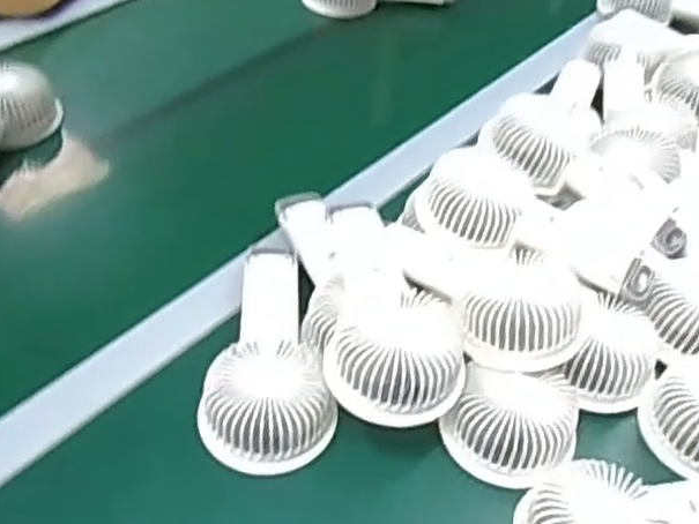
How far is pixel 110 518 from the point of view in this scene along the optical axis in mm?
468

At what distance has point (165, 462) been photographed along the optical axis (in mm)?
498

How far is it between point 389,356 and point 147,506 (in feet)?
0.555

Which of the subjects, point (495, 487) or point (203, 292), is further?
point (203, 292)

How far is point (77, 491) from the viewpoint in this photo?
476 millimetres

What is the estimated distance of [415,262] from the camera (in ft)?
1.867

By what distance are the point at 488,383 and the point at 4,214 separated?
42.5 centimetres

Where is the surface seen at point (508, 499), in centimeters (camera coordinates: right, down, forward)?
(9.9, 14.7, 49.8)

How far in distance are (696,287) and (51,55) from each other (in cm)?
65.9

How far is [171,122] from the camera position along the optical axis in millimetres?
802

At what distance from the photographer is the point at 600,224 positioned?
2.016 ft

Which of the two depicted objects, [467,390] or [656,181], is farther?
[656,181]

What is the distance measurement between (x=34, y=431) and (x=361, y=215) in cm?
26.4

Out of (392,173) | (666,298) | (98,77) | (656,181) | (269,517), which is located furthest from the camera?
(98,77)

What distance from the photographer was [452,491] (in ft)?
1.654

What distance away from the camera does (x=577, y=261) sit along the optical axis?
0.580 meters

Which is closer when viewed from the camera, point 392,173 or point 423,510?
point 423,510

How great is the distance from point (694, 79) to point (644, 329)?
34.0cm

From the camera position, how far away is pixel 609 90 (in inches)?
32.03

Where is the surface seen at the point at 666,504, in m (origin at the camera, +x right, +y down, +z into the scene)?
(0.186, 0.143, 0.471)

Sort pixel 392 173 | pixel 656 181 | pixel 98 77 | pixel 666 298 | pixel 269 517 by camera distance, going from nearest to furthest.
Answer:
pixel 269 517, pixel 666 298, pixel 656 181, pixel 392 173, pixel 98 77

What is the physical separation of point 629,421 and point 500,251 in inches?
5.80

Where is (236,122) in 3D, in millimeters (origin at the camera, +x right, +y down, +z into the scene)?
(-121, -149, 860)
